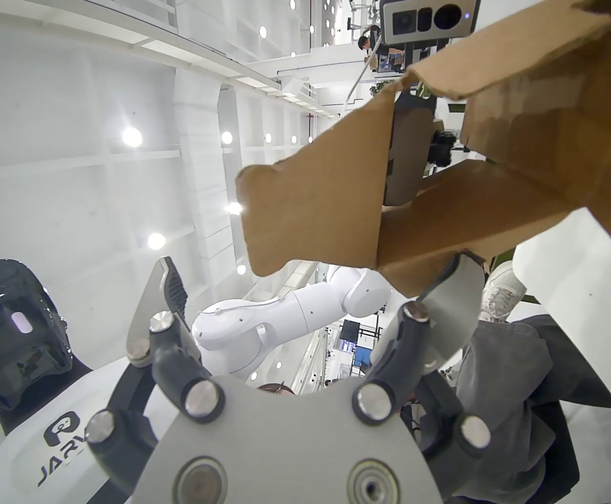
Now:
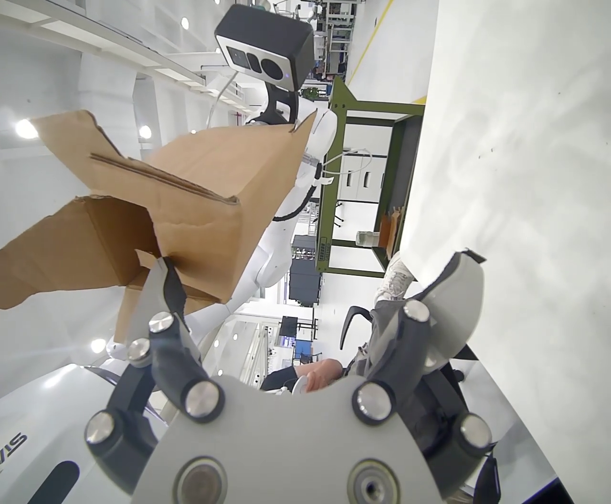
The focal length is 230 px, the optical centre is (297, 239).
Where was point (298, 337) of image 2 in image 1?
[359, 343]
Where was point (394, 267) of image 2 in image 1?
[497, 282]
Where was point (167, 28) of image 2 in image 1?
[247, 39]
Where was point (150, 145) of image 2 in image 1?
[231, 149]
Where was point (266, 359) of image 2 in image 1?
[324, 360]
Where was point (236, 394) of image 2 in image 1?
on the gripper
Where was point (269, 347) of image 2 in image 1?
[328, 348]
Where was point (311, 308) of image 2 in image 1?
[375, 315]
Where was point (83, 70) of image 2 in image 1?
[177, 84]
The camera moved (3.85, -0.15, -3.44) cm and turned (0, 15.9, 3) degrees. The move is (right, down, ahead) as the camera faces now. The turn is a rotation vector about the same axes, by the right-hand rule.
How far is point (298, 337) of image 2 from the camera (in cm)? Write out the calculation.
In image 1: (359, 343)
Lens distortion: small
Corrected for the turn = (359, 343) rotated by (0, -15.9, -3) degrees = (299, 337)
Disparity in x = 299 - 298 = 1 px, too small to triangulate
Depth ≈ 438.1 cm
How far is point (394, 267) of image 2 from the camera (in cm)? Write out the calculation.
In image 1: (497, 282)
Lens distortion: too large to triangulate
Depth ≈ 74.9 cm
